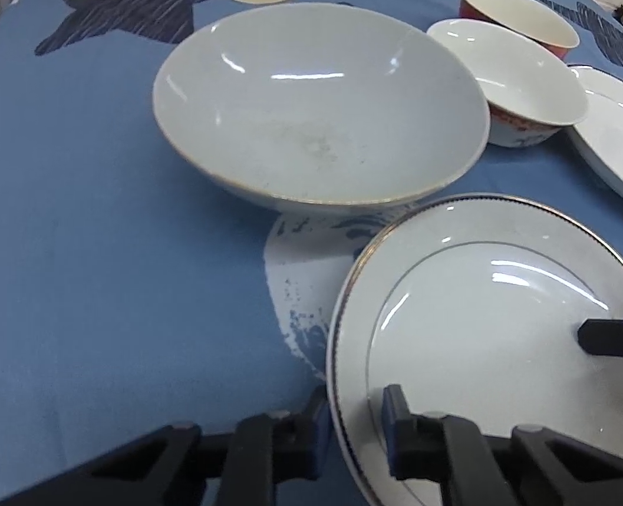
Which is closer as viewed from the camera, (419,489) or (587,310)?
(419,489)

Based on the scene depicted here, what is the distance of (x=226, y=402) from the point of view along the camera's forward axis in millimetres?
167

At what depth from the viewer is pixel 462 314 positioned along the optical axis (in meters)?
0.186

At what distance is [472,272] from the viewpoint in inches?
7.65

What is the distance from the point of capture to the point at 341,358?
0.154 meters

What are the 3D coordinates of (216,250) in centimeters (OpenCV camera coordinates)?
(-4.5, -0.2, 20.5)

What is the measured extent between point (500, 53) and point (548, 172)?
0.309 feet

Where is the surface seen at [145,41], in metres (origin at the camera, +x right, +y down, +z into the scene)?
(-0.137, -0.169, 0.305)

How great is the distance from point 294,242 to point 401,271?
5.4cm

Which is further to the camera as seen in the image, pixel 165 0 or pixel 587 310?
pixel 165 0

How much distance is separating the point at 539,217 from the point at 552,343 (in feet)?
0.201

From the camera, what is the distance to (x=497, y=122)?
224 mm

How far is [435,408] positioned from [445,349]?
0.089 feet

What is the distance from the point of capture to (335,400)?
0.463 feet

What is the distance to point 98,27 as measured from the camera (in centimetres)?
32.1

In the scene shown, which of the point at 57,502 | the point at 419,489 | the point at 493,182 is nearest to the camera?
the point at 57,502

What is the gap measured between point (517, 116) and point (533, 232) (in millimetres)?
67

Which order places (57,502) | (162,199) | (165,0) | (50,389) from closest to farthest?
(57,502) < (50,389) < (162,199) < (165,0)

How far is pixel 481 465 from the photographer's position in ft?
0.235

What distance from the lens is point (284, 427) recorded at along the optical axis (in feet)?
0.345

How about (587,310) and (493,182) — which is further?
(493,182)

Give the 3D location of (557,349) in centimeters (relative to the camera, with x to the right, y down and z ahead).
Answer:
(11.6, 4.5, 18.1)

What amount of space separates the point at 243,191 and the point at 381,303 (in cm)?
7.2
